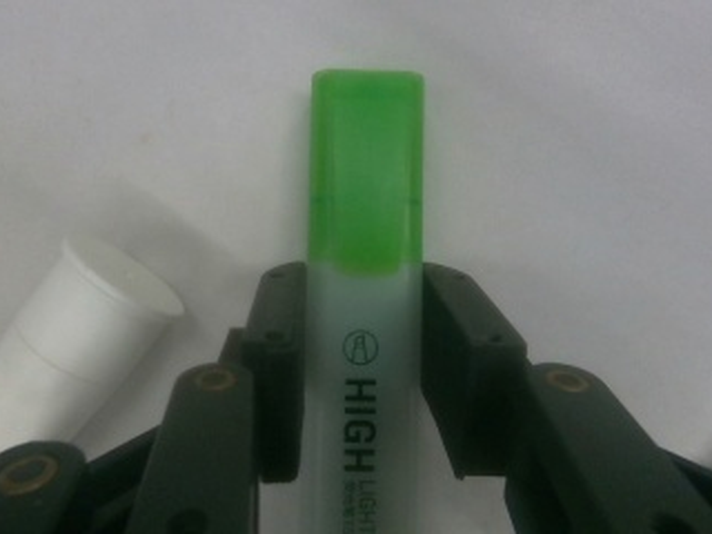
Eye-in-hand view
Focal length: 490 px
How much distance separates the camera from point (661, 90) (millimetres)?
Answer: Roughly 118 mm.
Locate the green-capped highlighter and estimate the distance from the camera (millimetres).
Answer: (366, 223), 80 mm
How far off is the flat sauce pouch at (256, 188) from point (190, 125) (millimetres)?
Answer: No flat sauce pouch in view.
